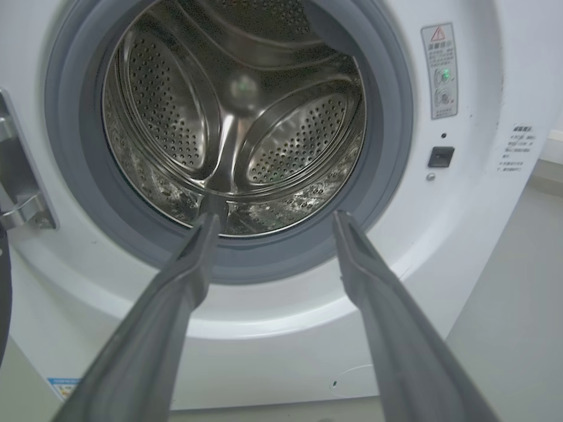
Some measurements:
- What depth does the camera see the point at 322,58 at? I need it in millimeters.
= 592
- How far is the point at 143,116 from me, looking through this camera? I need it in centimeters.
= 62.9
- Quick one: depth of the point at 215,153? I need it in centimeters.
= 67.6
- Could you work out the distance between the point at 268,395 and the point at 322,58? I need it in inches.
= 25.3
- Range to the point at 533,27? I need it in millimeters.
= 216
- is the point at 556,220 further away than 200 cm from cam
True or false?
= False
